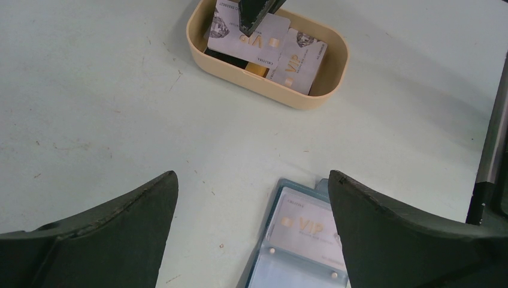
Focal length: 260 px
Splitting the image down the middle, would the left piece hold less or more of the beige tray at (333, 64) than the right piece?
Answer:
less
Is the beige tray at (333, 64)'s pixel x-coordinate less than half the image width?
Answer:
no
